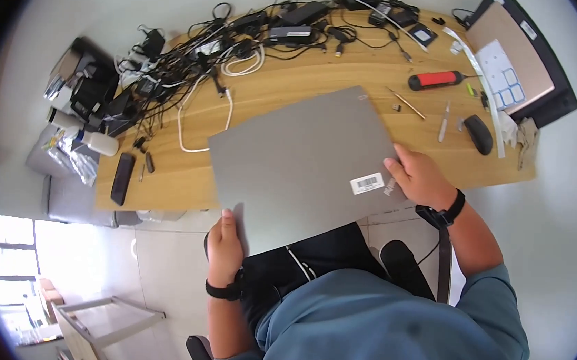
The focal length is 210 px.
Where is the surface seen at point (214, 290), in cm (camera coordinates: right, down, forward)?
(-12.9, 18.9, 31.4)

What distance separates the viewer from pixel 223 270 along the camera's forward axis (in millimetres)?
319

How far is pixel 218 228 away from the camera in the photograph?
0.34 metres

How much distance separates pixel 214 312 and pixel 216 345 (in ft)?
0.29

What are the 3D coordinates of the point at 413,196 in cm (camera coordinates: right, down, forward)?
(20.5, 2.7, 30.6)

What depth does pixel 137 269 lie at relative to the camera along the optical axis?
1158 millimetres

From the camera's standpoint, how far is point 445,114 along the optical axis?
0.37 m

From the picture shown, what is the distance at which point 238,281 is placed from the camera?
13.74 inches

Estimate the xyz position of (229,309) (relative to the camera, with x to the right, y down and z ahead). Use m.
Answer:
(-0.107, 0.228, 0.316)

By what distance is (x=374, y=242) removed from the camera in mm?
993

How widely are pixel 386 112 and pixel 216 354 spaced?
2.004 ft

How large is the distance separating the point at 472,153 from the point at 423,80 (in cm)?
19.9

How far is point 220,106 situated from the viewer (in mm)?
455

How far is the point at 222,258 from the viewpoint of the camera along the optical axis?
32.1 centimetres

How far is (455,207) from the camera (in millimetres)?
272
